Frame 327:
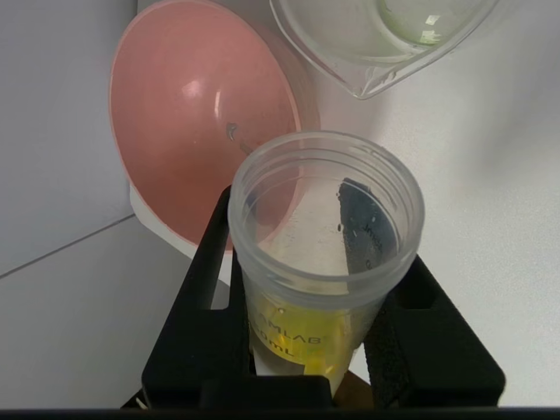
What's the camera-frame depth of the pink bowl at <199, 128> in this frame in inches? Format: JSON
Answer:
{"result_in": 11.3}
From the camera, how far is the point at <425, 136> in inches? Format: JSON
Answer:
{"result_in": 9.2}
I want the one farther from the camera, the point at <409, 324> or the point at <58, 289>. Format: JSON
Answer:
{"result": "point at <58, 289>"}
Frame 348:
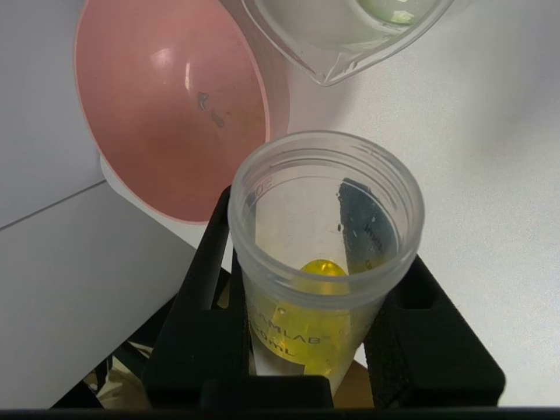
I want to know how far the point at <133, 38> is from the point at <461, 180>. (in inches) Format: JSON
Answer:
{"result_in": 9.1}
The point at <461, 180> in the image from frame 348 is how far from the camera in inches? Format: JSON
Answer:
{"result_in": 9.3}
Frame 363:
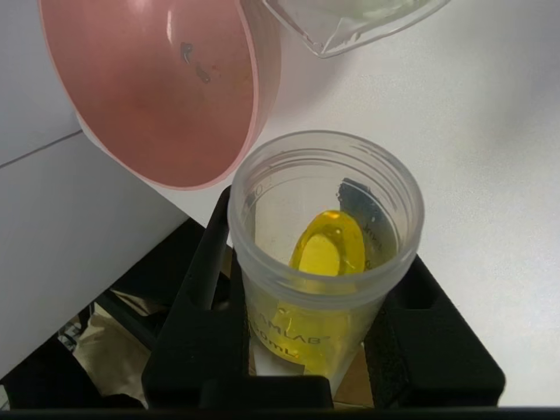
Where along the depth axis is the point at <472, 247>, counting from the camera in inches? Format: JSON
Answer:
{"result_in": 9.9}
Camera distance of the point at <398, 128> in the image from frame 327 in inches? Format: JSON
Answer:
{"result_in": 9.5}
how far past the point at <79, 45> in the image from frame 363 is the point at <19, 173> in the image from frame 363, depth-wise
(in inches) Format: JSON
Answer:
{"result_in": 4.6}
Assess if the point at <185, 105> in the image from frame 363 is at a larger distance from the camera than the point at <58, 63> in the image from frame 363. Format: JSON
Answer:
{"result": true}
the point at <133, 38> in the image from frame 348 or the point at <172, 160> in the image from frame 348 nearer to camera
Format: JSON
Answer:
{"result": "point at <133, 38> in the image from frame 348"}
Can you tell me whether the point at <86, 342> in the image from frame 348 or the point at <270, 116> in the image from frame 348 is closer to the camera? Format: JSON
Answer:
{"result": "point at <270, 116> in the image from frame 348"}
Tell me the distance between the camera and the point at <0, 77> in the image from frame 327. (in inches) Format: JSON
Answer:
{"result_in": 9.4}
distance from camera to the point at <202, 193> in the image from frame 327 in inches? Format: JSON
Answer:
{"result_in": 11.2}
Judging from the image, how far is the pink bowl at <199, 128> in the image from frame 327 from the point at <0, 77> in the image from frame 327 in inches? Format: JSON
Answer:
{"result_in": 5.3}
